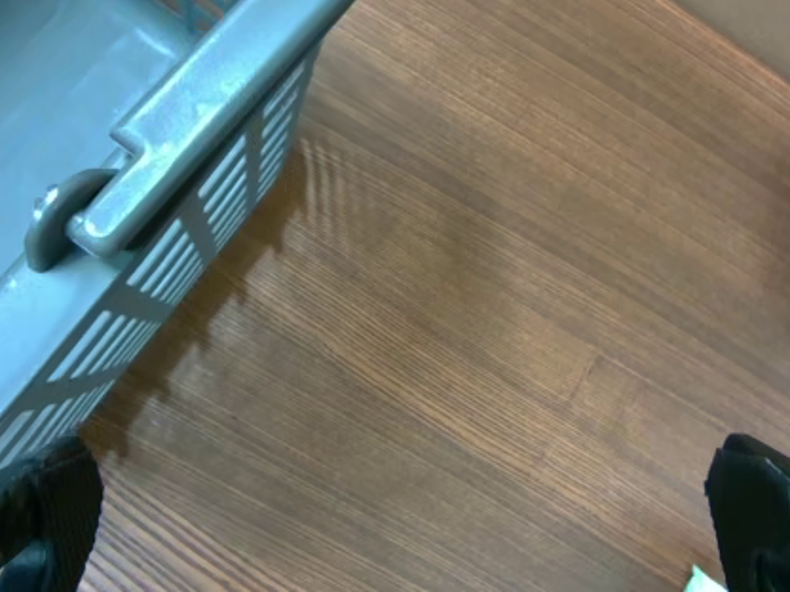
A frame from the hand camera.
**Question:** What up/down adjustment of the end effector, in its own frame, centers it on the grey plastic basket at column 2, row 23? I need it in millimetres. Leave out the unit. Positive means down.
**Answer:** -35

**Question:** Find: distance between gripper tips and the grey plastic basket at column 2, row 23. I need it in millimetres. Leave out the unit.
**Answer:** 396

